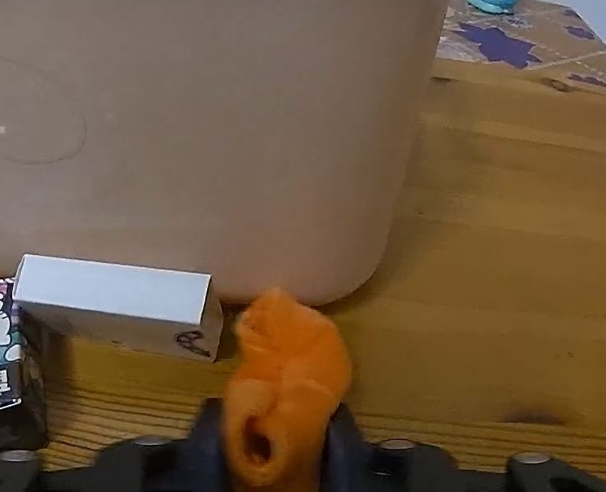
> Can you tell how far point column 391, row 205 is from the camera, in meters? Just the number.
0.184
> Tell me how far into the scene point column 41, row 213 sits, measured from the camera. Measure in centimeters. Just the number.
16.8
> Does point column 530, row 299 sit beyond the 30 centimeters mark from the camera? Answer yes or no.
No.
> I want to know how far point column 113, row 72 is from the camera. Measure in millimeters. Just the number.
134
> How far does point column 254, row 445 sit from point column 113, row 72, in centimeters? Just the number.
9.1
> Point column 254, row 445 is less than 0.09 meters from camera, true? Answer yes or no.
No.
